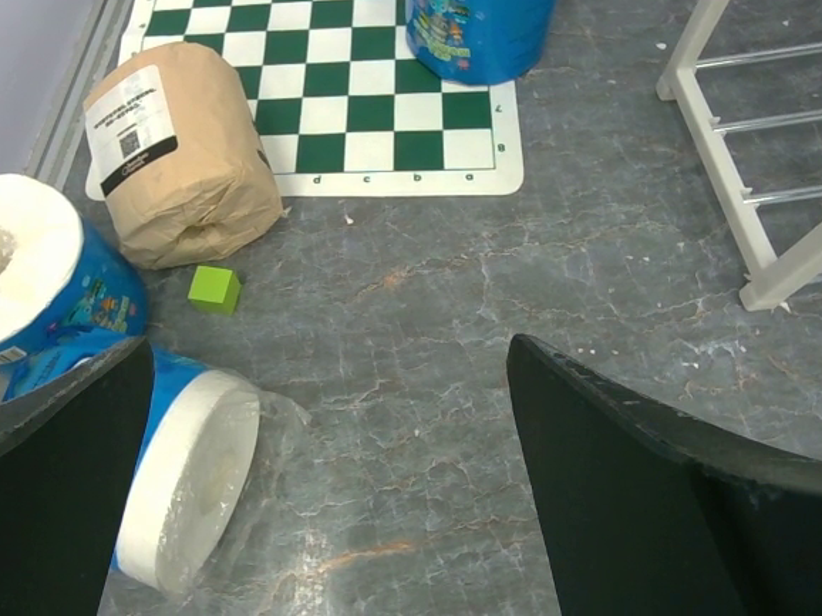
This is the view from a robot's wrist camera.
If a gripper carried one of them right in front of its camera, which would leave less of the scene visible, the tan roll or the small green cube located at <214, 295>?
the tan roll
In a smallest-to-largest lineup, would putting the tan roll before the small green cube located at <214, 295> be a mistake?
yes
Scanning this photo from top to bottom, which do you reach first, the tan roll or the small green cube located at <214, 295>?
the tan roll
